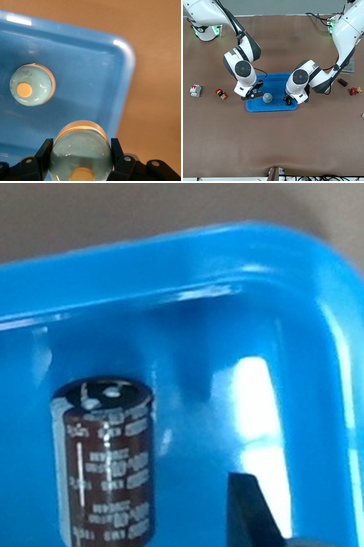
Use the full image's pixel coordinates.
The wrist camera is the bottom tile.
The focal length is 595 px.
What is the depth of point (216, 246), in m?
0.144
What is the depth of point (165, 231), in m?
0.178
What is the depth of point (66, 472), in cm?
16.8
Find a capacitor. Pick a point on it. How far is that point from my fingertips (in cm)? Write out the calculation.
Where the fingertips would meet: pixel (91, 516), depth ≈ 16.4 cm
Capacitor: pixel (106, 469), depth ≈ 16.3 cm
Forward = object depth - fingertip depth = 16.3 - 16.4 = -0.1 cm
Right of the fingertips ≈ 0.4 cm
Down from the fingertips ≈ -1.3 cm
Straight-line distance = √(forward² + right² + down²) = √((-0.1)² + 0.4² + (-1.3)²) = 1.4 cm
